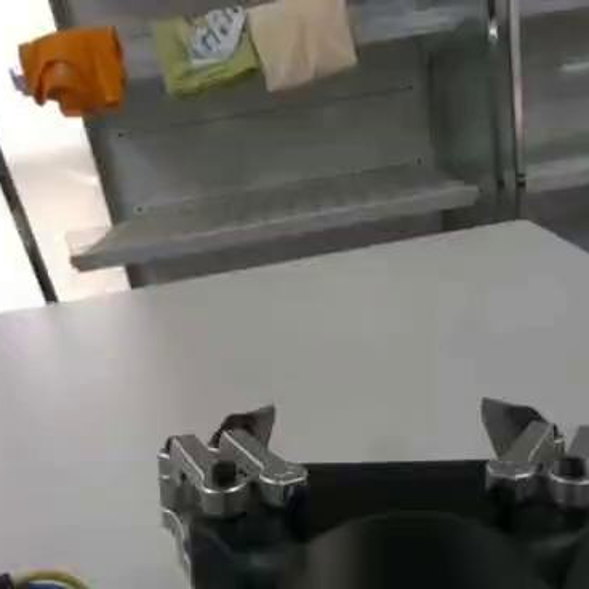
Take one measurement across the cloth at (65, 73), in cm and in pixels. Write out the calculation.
Physical size: about 19.4 cm
Opposite edges: (24, 79), (123, 65)
Size in pixels = sqrt((123 - 24)^2 + (79 - 65)^2) = 100 px
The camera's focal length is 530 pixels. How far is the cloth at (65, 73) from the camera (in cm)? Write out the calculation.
Depth = focal length * physical size / size in pixels = 530 * 19.4 / 100 = 102.8 cm
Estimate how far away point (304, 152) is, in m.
1.476
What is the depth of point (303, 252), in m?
1.528
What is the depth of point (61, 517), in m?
0.280
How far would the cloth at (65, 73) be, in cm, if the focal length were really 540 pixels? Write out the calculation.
Depth = focal length * physical size / size in pixels = 540 * 19.4 / 100 = 104.8 cm
